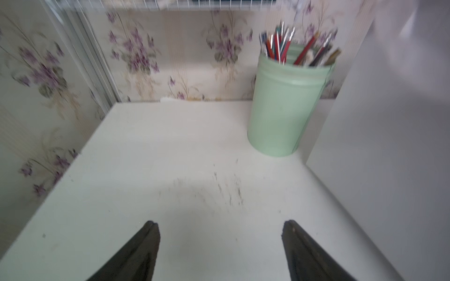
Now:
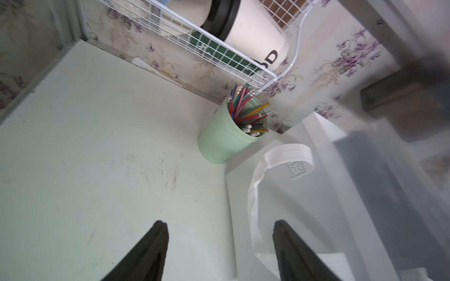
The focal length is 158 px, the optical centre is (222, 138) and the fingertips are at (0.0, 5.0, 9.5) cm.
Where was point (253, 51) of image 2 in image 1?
out of view
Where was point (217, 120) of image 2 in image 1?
[261, 84]
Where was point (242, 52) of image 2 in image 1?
out of view
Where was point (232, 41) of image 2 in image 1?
out of view
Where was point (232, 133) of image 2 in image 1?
[290, 83]
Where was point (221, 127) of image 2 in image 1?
[270, 88]
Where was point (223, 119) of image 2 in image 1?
[267, 75]
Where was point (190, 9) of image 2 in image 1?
out of view
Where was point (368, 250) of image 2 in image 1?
out of view
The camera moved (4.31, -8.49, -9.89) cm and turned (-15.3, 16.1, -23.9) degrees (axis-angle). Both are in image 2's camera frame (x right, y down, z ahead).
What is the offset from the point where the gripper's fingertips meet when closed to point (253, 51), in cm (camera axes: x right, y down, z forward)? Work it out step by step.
In image 1: out of view, so can't triangulate
Depth ≈ 22.8 cm
Right of the camera ≈ 4.6 cm
Down from the camera ≈ -11.7 cm
Offset = (right, down, depth) − fingertips = (4.6, -11.7, 22.8) − (0.0, 5.0, 9.5) = (4.6, -16.7, 13.3) cm
If I closed now, would that point be between the fingertips? no
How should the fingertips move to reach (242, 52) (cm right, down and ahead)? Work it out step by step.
In image 1: out of view, so can't triangulate
Depth ≈ 22.6 cm
Right of the camera ≈ 3.0 cm
Down from the camera ≈ -11.5 cm
Offset = (right, down, depth) − fingertips = (3.0, -11.5, 22.6) − (0.0, 5.0, 9.5) = (3.0, -16.5, 13.1) cm
If I closed now, would that point be between the fingertips? no
